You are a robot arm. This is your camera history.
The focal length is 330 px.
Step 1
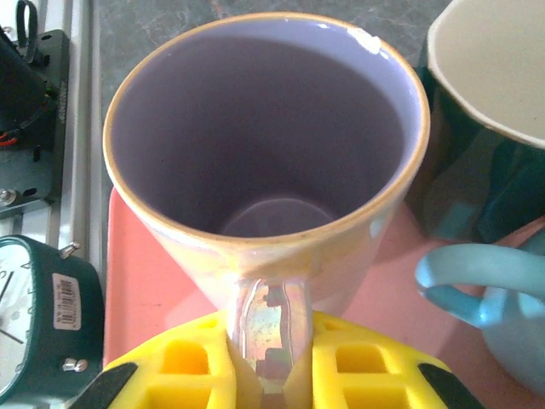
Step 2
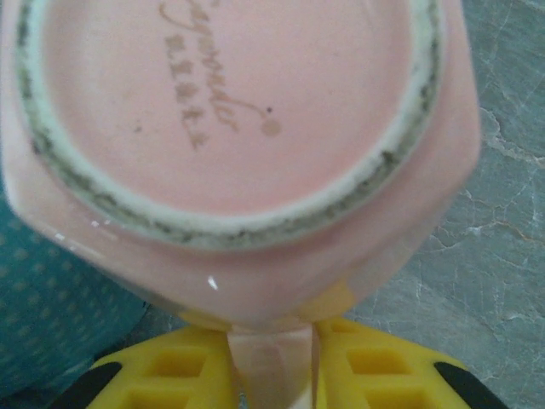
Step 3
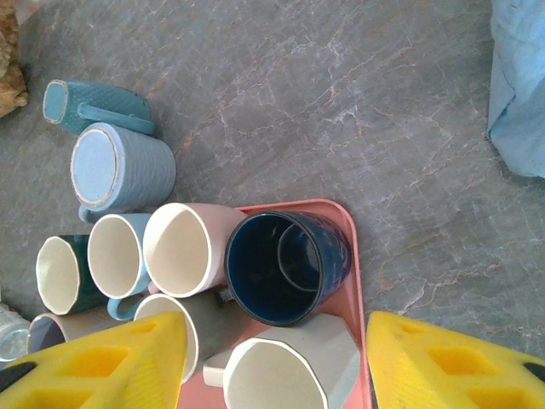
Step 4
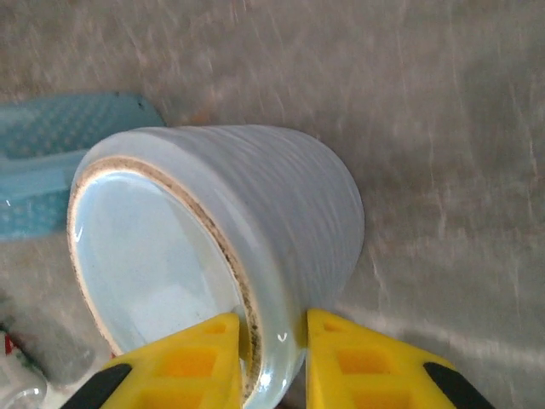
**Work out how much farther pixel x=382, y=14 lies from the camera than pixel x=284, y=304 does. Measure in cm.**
~4.2 centimeters

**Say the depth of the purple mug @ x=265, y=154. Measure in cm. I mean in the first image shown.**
~15.1 centimeters

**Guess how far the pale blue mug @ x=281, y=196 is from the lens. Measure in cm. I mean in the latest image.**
~9.7 centimeters

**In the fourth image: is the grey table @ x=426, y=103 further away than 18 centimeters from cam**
no

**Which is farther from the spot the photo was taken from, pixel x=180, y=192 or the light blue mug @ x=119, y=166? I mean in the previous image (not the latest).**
pixel x=180, y=192

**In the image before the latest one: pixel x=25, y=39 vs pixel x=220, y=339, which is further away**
pixel x=25, y=39

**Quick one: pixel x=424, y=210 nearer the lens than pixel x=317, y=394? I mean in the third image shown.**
no

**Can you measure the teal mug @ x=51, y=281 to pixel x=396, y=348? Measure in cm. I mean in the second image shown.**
~8.3 centimeters

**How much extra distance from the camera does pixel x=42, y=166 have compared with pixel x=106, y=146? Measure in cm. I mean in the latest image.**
~4.7 centimeters

